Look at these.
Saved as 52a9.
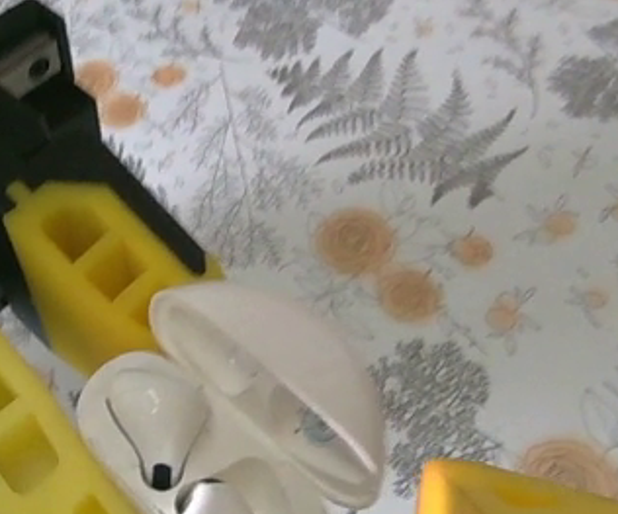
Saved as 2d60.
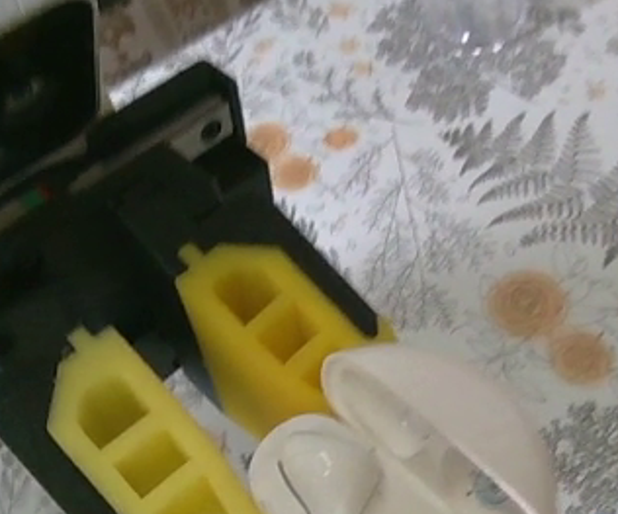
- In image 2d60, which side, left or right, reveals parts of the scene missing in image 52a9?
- Left.
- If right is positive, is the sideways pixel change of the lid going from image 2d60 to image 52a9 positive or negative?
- Negative.
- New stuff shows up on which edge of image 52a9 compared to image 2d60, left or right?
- Right.
